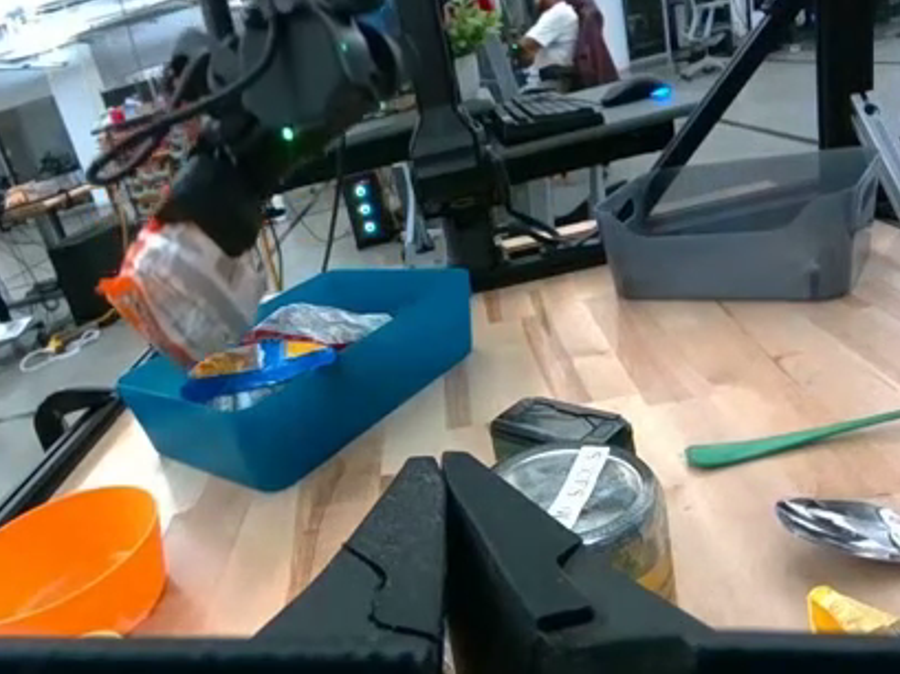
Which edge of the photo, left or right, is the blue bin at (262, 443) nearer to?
left
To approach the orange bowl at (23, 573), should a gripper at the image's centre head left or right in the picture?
left
